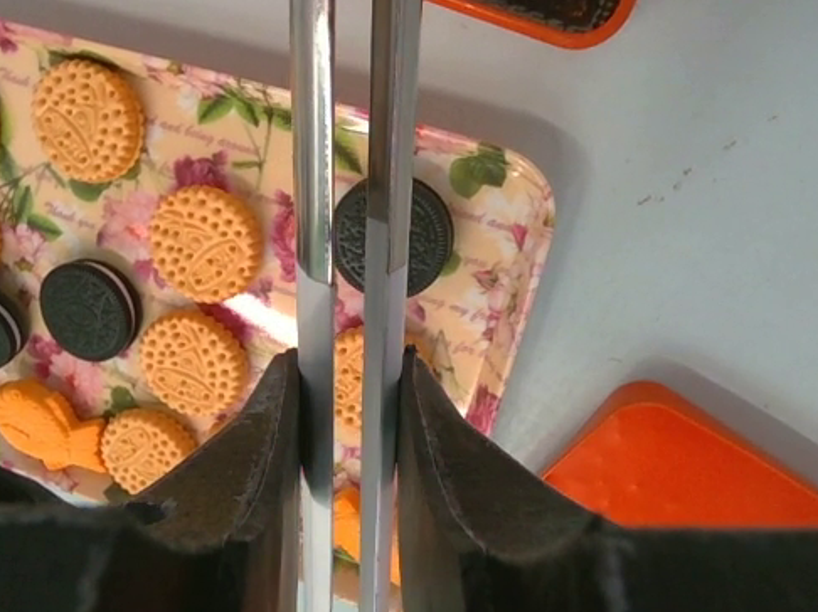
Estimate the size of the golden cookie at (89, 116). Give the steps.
Real size ≈ 4.7 cm
Endpoints: (89, 61), (89, 182)
Apparent size = 182 − 61 = 121 px
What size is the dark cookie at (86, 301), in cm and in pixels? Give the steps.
Real size ≈ 4.5 cm
Endpoints: (67, 262), (114, 355)
Apparent size = √((114 − 67)² + (355 − 262)²) = 104 px
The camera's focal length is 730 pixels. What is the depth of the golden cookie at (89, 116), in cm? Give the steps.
Distance = focal length × real size / apparent size = 730 × 4.7 / 121 = 28.4 cm
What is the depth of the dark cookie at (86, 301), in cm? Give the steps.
Distance = focal length × real size / apparent size = 730 × 4.5 / 104 = 31.6 cm
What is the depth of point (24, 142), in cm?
31.2
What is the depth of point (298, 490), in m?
0.082
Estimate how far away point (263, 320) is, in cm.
30.4
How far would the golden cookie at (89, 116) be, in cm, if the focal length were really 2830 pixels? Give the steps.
Distance = focal length × real size / apparent size = 2830 × 4.7 / 121 = 109.9 cm
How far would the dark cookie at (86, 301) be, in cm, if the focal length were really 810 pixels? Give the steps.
Distance = focal length × real size / apparent size = 810 × 4.5 / 104 = 35.0 cm
